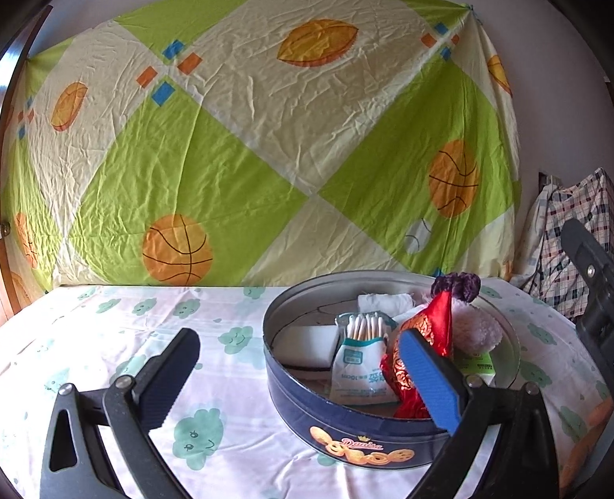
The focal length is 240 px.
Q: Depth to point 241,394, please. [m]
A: 0.198 meters.
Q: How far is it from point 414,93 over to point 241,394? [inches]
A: 20.6 inches.
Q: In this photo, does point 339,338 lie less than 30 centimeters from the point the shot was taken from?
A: Yep.
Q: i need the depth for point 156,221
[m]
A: 0.365 meters.
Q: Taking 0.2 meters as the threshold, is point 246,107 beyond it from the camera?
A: Yep.
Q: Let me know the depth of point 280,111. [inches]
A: 13.4 inches.
